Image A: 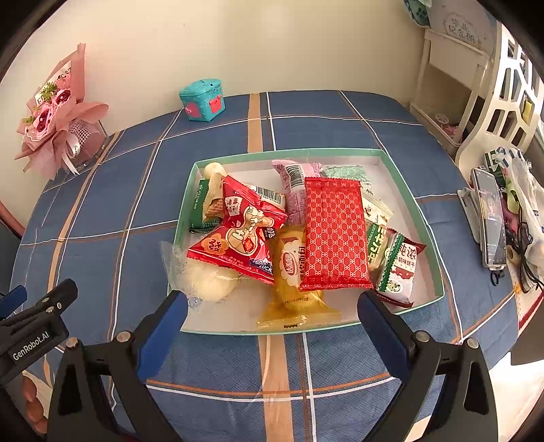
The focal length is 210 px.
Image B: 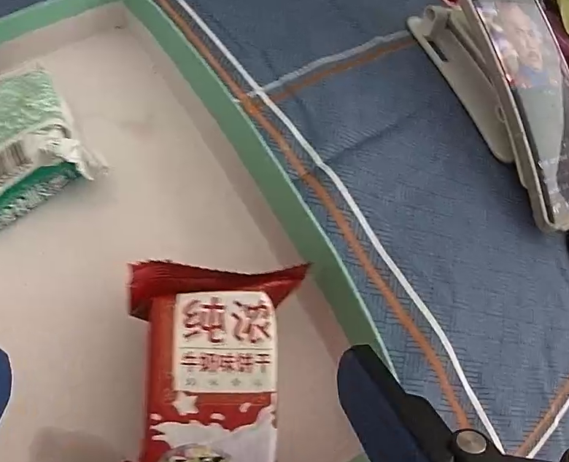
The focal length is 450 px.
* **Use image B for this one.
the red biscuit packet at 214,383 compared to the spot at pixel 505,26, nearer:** the red biscuit packet at 214,383
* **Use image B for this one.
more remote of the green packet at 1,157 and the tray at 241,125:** the tray
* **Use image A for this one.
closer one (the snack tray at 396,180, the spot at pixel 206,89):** the snack tray at 396,180
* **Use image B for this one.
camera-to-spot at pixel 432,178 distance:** 217 millimetres
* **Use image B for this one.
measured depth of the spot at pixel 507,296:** 201 millimetres
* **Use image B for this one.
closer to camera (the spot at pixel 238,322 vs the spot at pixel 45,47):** the spot at pixel 238,322
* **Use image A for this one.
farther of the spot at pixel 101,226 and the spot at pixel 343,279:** the spot at pixel 101,226
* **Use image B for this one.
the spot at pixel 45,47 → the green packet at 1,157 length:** 88 millimetres
